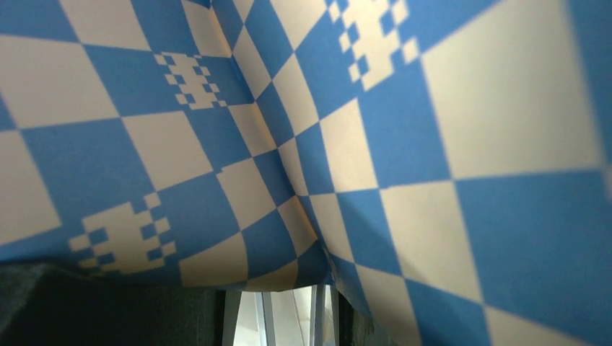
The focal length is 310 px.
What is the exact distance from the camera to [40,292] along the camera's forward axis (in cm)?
3.5

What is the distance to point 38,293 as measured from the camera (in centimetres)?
3.4

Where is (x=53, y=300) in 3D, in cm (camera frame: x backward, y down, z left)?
(-3.6, 1.5, 3.0)

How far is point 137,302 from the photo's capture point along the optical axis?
4.9cm

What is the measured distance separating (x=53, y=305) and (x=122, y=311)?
1.5cm

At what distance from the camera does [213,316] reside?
90mm

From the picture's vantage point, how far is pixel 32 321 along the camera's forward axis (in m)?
0.034

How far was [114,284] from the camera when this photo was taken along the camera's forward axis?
4.3 centimetres

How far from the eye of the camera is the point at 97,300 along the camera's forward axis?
4.4 centimetres

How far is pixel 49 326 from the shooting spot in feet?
0.119

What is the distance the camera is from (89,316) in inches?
1.68

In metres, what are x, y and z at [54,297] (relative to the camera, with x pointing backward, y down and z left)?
(-0.037, 0.014, 0.030)

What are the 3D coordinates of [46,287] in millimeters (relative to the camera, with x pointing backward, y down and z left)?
(-36, 13, 30)
